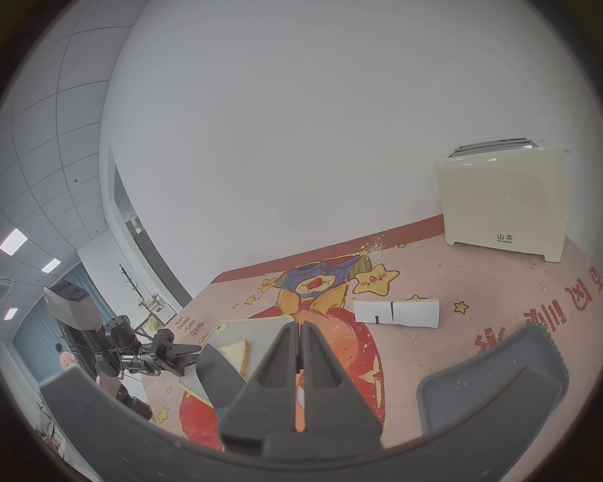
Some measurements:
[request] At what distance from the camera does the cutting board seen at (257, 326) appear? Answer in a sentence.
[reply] From the viewpoint of this photo, the cutting board seen at (257, 326) is 12.2 inches away.
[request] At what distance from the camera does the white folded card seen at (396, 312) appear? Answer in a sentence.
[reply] From the viewpoint of this photo, the white folded card seen at (396, 312) is 7.1 inches away.
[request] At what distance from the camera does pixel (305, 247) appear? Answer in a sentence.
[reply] From the viewpoint of this photo, pixel (305, 247) is 21.2 inches away.
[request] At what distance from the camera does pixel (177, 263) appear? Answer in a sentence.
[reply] From the viewpoint of this photo, pixel (177, 263) is 43.5 inches away.
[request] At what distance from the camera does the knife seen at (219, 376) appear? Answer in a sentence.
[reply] From the viewpoint of this photo, the knife seen at (219, 376) is 8.1 inches away.
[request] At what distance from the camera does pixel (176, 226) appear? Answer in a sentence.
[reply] From the viewpoint of this photo, pixel (176, 226) is 33.4 inches away.
